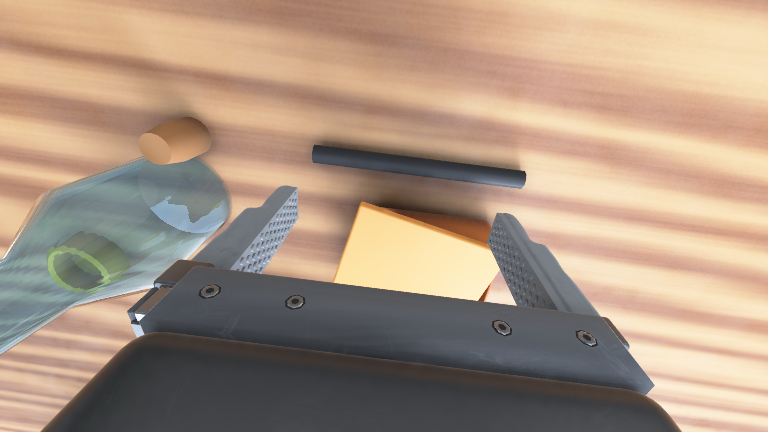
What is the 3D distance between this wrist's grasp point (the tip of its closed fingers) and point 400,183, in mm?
105

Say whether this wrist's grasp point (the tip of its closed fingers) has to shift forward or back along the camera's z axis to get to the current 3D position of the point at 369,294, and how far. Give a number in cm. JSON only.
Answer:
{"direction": "back", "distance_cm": 8.9}

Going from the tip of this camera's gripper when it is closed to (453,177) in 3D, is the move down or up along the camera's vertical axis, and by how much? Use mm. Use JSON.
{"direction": "up", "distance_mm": 32}

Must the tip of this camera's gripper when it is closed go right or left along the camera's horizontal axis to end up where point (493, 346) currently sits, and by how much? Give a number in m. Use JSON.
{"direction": "right", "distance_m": 0.018}

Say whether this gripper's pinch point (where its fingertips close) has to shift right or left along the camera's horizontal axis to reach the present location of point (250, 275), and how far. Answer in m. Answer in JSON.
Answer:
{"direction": "left", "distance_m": 0.041}

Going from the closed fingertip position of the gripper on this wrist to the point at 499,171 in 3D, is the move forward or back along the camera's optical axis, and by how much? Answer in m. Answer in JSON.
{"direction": "forward", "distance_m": 0.077}

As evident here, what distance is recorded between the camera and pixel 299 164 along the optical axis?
0.261m

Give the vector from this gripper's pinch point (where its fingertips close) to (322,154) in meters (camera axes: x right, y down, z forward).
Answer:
(-0.058, -0.051, 0.076)

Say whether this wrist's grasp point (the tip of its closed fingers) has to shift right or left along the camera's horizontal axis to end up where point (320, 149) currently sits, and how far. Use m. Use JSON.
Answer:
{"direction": "left", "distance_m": 0.059}

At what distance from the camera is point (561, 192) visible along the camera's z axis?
26.0cm

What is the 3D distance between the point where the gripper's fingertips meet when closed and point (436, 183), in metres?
0.111

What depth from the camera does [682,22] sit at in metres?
0.197

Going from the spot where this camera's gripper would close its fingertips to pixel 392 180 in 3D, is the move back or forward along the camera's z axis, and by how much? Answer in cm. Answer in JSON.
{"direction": "forward", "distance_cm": 10.0}

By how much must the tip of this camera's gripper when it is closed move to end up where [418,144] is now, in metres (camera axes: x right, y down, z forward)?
(0.023, -0.061, 0.083)

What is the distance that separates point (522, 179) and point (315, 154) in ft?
0.571

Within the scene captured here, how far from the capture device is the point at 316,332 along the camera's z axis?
0.206ft

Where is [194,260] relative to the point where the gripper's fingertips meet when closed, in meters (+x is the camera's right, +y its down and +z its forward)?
(-0.070, 0.016, -0.067)

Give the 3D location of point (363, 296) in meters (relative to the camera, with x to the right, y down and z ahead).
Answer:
(-0.005, 0.021, 0.074)

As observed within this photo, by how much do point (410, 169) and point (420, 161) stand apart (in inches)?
0.42
